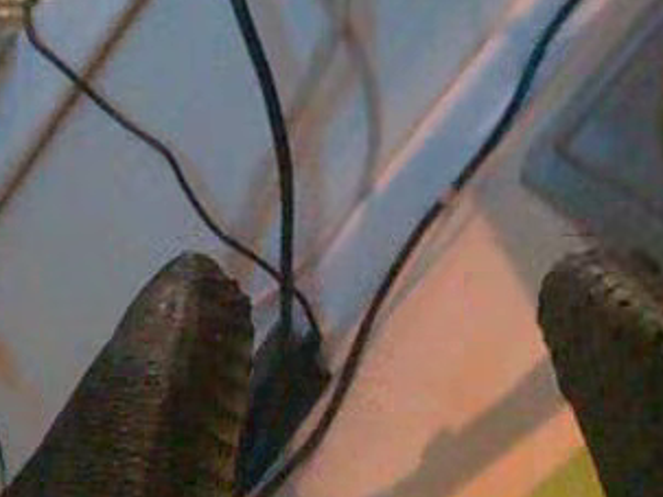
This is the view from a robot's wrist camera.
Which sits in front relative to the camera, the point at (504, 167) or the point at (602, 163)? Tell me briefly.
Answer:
Should be the point at (602, 163).
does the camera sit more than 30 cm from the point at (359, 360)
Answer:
yes
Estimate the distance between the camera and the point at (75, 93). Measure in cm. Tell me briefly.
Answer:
Around 44.4 cm.
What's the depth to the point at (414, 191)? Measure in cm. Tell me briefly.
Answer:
Estimated at 48.1 cm.
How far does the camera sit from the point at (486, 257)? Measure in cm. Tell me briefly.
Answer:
Estimated at 39.8 cm.
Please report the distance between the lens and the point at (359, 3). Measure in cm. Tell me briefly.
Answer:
Roughly 45.7 cm.
